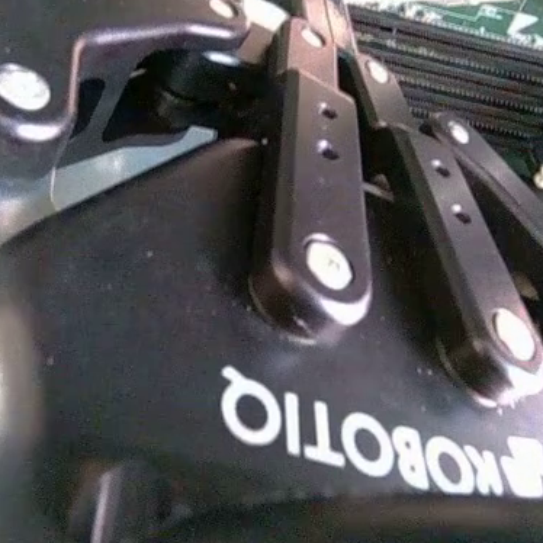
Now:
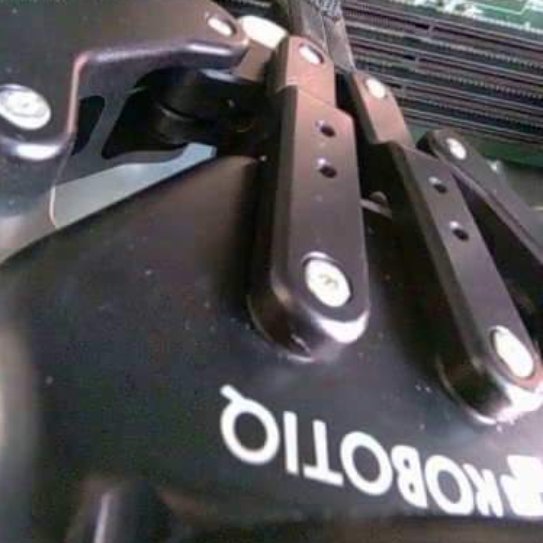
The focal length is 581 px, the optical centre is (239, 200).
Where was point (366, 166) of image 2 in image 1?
moved
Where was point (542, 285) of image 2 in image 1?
moved
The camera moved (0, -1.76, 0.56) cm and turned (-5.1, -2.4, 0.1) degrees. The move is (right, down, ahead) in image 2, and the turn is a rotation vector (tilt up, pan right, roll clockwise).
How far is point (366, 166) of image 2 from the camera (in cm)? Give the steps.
In image 1: it moved, so can't triangulate
Depth by eye ≈ 9.9 cm
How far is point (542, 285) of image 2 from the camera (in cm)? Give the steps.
In image 1: it moved, so can't triangulate
Depth by eye ≈ 9.1 cm
